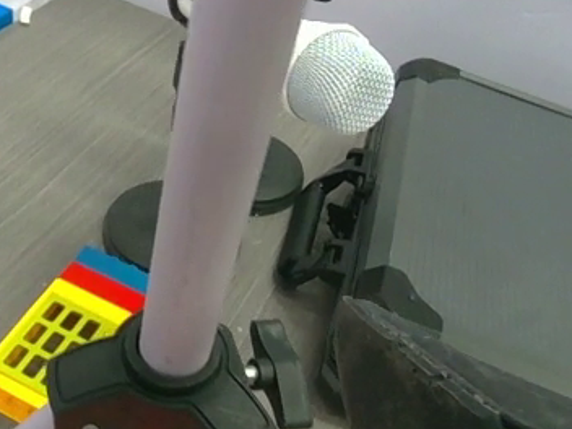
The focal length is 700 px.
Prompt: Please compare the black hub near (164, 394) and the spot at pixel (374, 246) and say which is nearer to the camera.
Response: black hub near (164, 394)

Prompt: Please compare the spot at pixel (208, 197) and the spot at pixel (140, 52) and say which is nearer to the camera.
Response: spot at pixel (208, 197)

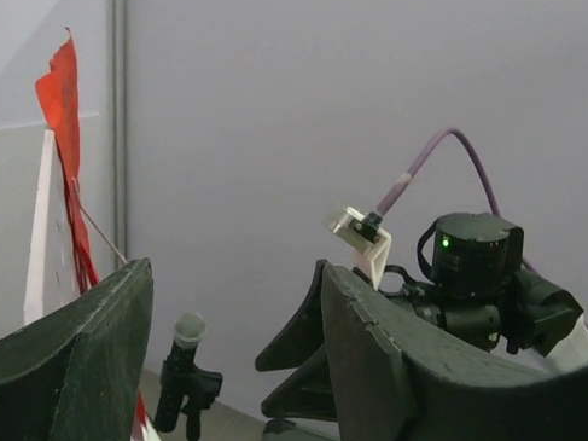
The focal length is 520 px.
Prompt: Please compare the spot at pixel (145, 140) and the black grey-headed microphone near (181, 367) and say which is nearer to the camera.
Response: black grey-headed microphone near (181, 367)

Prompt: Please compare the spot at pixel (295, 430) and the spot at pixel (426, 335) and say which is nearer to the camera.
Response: spot at pixel (426, 335)

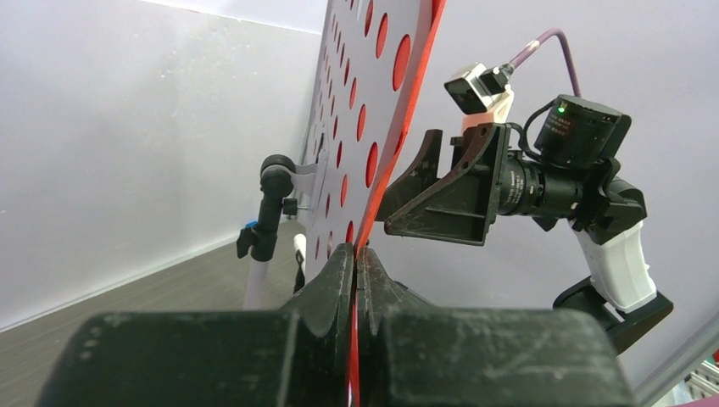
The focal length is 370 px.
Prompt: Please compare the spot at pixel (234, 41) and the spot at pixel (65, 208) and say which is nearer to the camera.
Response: spot at pixel (65, 208)

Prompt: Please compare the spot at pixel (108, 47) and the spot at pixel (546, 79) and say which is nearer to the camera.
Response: spot at pixel (108, 47)

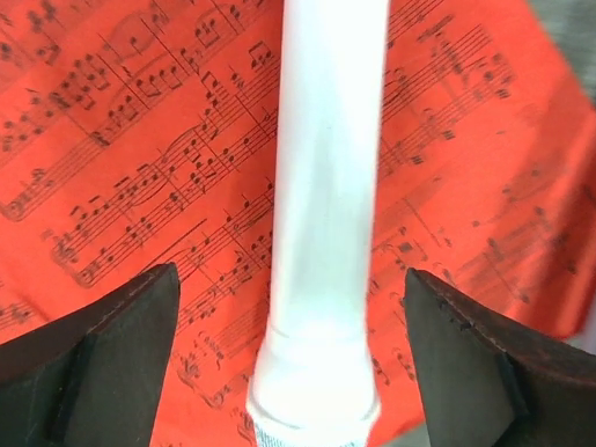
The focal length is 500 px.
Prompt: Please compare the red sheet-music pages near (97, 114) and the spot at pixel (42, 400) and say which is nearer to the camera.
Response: spot at pixel (42, 400)

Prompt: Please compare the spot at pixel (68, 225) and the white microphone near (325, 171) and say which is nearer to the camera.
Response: white microphone near (325, 171)

